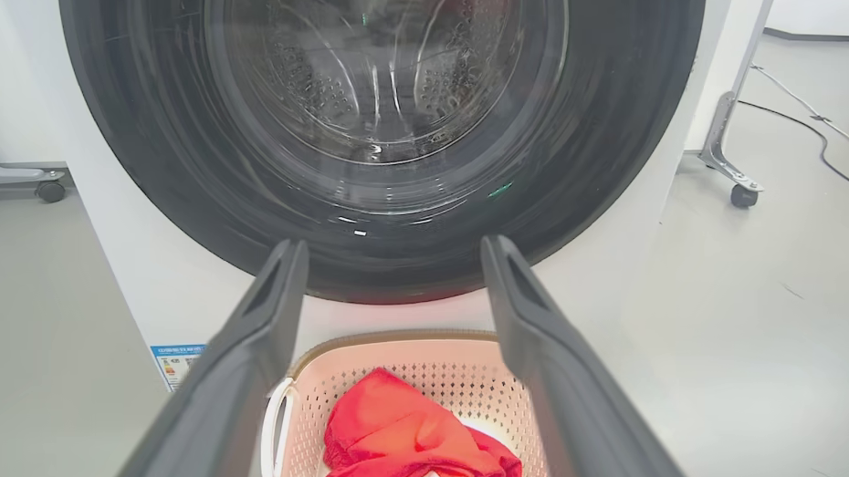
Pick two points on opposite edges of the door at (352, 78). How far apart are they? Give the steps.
Physical size: about 45.8 cm
Edges: (77, 78), (687, 78)
Apparent size = 687 - 77 = 610 px
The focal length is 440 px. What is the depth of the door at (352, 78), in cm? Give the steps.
Distance from the camera = focal length * physical size / apparent size = 440 * 45.8 / 610 = 33.0 cm
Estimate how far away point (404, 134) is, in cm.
43.9
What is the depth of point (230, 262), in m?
0.409
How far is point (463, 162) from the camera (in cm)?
43.3
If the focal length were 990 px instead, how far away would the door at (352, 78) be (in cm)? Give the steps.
Distance from the camera = focal length * physical size / apparent size = 990 * 45.8 / 610 = 74.3 cm
